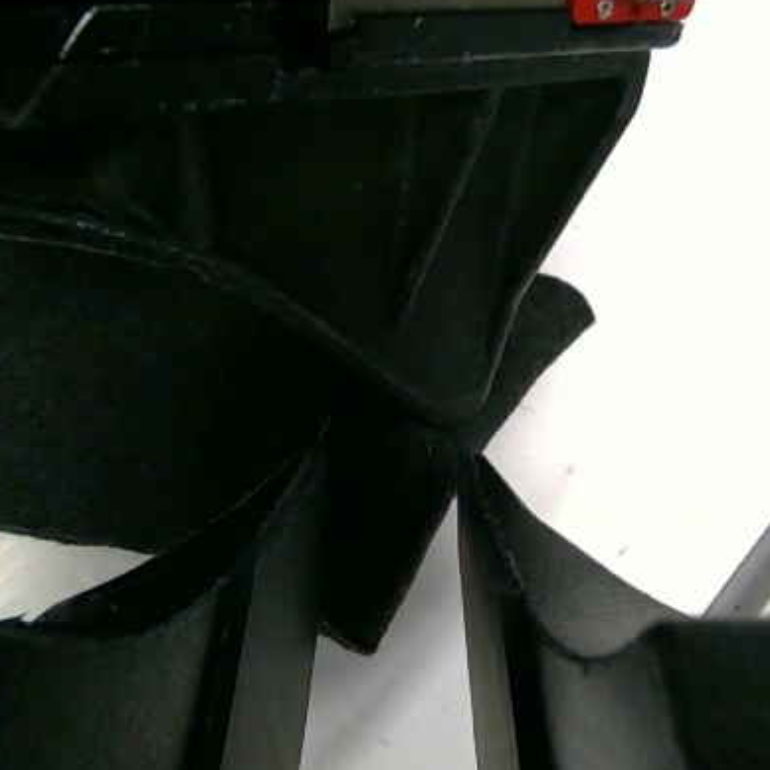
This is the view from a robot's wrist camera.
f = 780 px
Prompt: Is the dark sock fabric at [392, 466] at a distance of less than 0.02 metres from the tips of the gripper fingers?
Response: yes

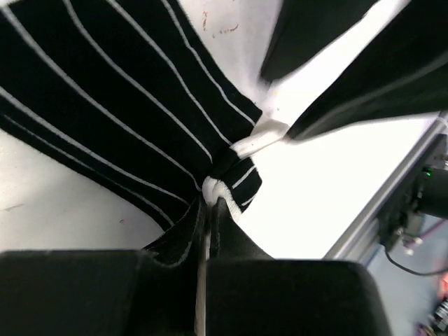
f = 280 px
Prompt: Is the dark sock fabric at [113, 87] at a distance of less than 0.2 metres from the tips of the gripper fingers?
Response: yes

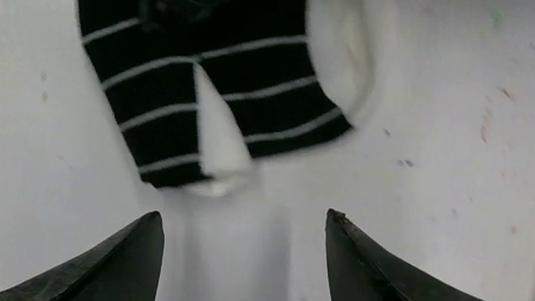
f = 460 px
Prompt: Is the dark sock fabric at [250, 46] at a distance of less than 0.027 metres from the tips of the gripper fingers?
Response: no

